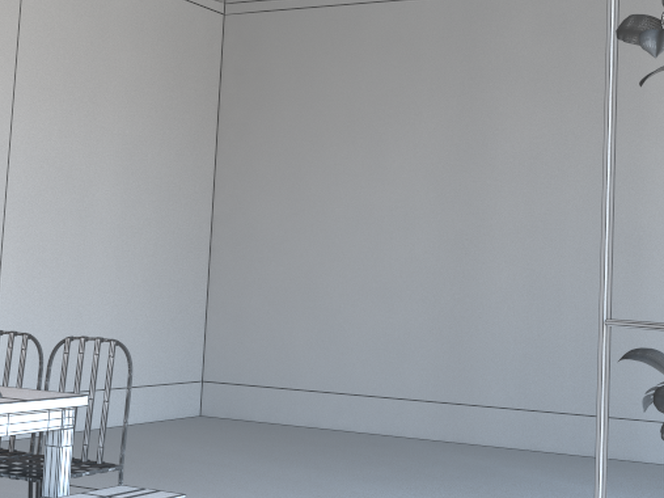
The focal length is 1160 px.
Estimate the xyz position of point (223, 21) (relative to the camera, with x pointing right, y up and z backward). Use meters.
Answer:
(-1.03, 2.16, -11.06)

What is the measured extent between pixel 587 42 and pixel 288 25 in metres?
2.91

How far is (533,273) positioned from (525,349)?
2.02 ft

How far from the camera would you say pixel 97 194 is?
9.68m

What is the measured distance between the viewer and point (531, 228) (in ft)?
30.7

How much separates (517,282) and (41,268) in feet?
12.3

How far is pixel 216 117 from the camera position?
11.0 m

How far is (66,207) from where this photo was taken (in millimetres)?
9381

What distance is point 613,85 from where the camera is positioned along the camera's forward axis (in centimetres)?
361

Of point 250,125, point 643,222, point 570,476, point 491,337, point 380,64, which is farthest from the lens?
point 250,125

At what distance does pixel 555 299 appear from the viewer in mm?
9225

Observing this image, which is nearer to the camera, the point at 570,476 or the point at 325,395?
the point at 570,476

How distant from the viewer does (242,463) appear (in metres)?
8.19

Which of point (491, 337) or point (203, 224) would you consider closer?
point (491, 337)

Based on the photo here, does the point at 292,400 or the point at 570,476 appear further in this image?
the point at 292,400

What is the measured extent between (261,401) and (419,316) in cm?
176

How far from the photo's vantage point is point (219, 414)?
35.6 ft

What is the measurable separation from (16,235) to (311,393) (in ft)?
9.63

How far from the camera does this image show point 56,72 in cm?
924

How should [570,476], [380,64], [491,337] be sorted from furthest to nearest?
[380,64] → [491,337] → [570,476]

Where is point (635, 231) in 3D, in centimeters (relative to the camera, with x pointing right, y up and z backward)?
(237, 13, -892)

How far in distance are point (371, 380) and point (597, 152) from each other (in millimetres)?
2762

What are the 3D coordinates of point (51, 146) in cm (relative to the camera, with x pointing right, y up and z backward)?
(-217, 81, -922)
